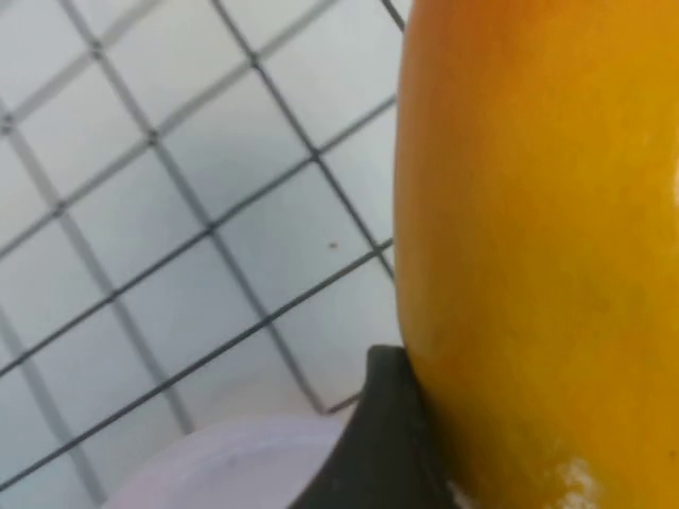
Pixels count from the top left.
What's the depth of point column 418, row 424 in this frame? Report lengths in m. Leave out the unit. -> 0.085
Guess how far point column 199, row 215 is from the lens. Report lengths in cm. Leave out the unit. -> 24.9
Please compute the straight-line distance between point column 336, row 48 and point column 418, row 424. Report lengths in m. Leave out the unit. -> 0.178
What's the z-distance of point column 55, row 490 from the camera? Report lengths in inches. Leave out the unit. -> 10.5
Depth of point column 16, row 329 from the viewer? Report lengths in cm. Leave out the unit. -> 27.1
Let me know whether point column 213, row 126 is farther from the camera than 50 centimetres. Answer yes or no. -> No
